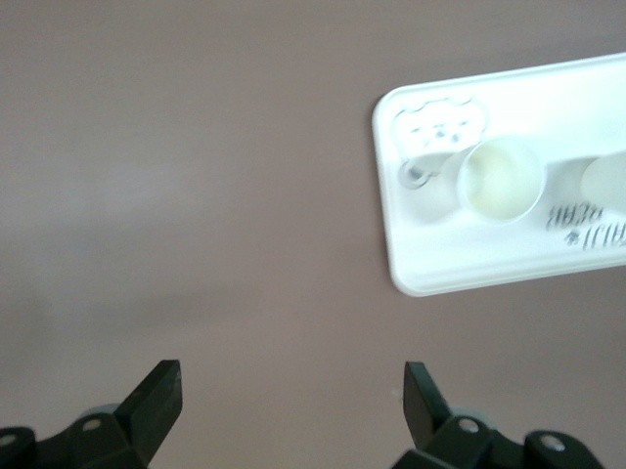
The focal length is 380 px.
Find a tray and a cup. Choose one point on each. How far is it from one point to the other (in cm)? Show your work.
Tray: pixel (565, 106), depth ≈ 39.7 cm
Cup: pixel (494, 180), depth ≈ 40.8 cm
Gap across the image ≈ 10.4 cm
Depth gap = 40.8 - 39.7 = 1.1 cm
Straight-line distance = sqrt(gap across the image^2 + depth gap^2) = sqrt(10.4^2 + 1.1^2) = 10.5 cm
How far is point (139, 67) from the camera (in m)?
0.384
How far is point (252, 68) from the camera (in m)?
0.386
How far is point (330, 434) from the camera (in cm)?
45.6
